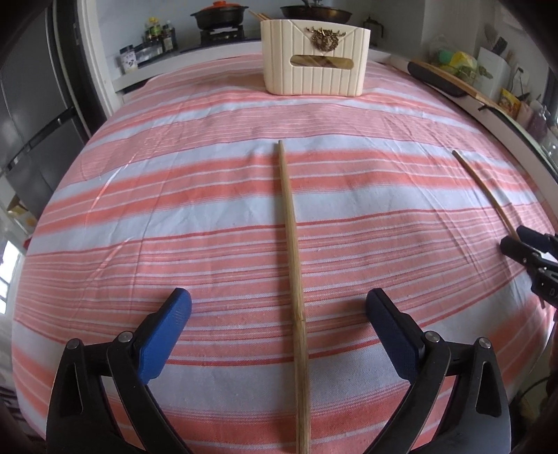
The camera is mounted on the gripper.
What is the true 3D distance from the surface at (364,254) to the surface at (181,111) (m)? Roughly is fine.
0.30 metres
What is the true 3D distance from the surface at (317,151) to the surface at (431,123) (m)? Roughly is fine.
0.25 metres
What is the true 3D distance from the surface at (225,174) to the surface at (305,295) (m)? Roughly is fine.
0.12 metres
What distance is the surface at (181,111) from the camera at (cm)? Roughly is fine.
26 centimetres
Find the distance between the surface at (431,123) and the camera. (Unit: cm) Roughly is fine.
25 centimetres
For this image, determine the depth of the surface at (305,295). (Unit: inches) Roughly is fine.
4 inches
